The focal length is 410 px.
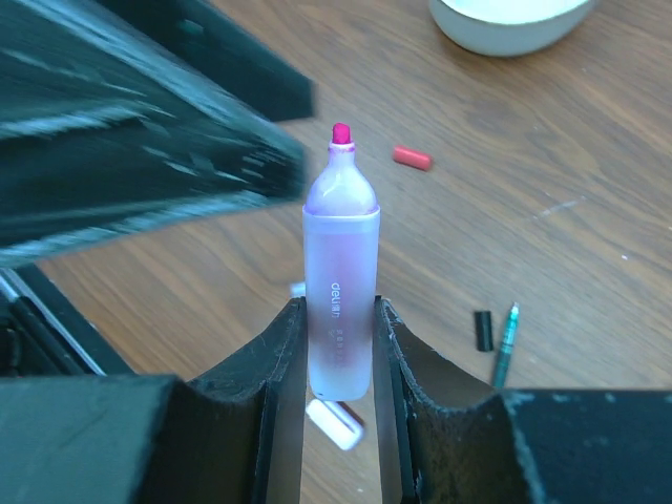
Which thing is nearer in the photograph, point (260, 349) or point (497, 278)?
point (260, 349)

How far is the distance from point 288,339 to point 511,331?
0.812 ft

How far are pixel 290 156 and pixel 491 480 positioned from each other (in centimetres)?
7.1

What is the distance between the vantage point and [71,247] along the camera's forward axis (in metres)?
0.09

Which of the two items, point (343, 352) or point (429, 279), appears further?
point (429, 279)

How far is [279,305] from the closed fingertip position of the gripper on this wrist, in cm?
21.4

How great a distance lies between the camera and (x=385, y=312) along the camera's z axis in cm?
12.6

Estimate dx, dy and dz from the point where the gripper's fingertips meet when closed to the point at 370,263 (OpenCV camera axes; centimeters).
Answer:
(0.9, -1.6, -2.0)

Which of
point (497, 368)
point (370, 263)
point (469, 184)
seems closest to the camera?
point (370, 263)

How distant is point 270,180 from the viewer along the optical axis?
0.09 metres

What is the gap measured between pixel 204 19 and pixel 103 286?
0.35 meters

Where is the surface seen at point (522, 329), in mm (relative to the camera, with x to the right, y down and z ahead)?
(134, 53, 309)

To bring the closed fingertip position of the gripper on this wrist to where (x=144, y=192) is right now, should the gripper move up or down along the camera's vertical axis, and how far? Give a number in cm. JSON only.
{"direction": "up", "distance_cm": 3.2}

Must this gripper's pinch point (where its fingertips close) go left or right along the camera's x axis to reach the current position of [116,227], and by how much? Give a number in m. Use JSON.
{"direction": "left", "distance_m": 0.047}

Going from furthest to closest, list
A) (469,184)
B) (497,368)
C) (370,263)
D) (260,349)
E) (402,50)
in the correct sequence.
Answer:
1. (402,50)
2. (469,184)
3. (497,368)
4. (370,263)
5. (260,349)

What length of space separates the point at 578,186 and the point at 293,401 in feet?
0.99

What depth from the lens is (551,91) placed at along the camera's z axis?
323 millimetres

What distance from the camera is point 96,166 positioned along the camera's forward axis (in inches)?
3.27

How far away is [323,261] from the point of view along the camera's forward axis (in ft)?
0.42

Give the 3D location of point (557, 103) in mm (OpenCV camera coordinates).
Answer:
(167, -122, 321)

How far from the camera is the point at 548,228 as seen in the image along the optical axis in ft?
1.03

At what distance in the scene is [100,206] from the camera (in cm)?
8.7

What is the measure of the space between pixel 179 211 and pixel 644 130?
1.142 ft

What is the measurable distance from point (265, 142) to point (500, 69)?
315 millimetres

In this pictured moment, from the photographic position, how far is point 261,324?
1.171 ft

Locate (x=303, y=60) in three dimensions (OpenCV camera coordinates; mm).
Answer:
(-37, -181, 376)

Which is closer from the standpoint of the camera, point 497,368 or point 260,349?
point 260,349
